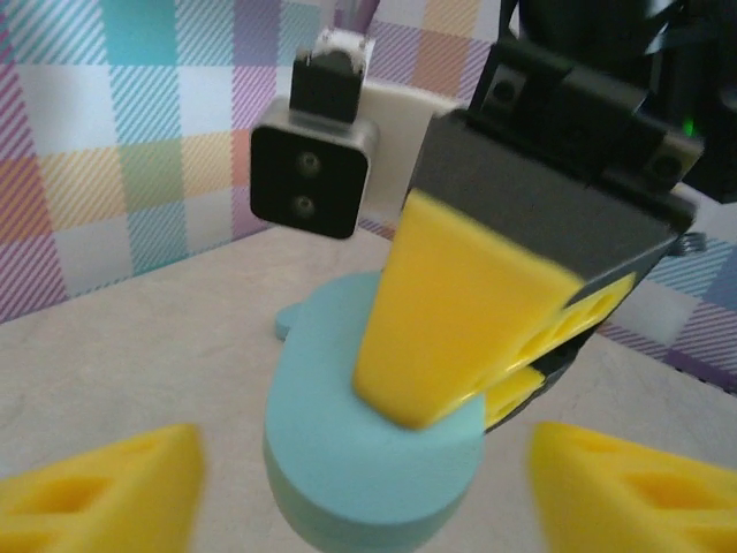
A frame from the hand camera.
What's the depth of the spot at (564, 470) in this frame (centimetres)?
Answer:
~8.2 centimetres
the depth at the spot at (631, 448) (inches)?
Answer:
~3.1 inches
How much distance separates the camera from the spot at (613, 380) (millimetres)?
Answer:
~566 millimetres
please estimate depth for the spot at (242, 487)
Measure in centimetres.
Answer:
~36.6 centimetres
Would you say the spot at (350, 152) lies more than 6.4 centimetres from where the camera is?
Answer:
yes
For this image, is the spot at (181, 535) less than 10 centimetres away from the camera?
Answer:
yes
